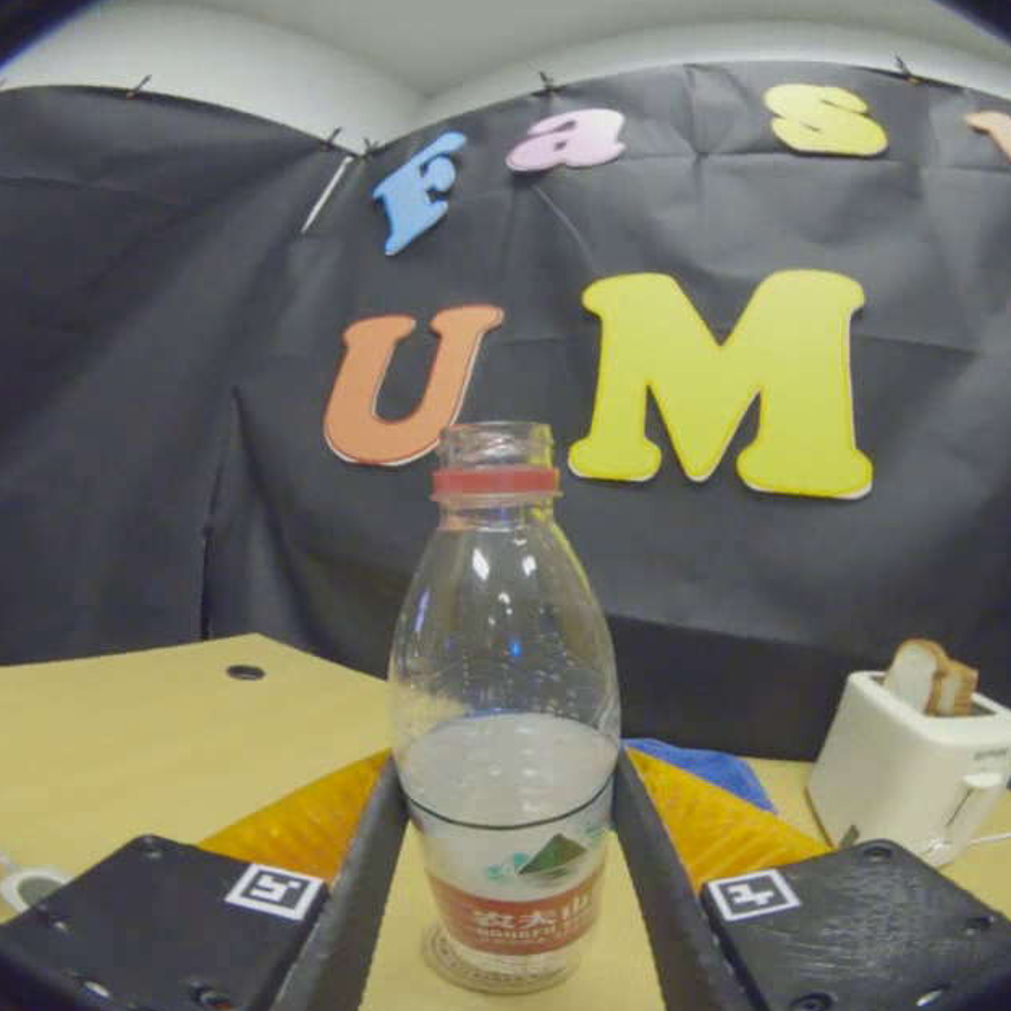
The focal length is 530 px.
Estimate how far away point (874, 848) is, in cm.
6.8
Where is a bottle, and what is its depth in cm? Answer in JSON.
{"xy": [503, 654], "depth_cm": 11.3}
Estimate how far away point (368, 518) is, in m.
0.745
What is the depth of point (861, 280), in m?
0.450
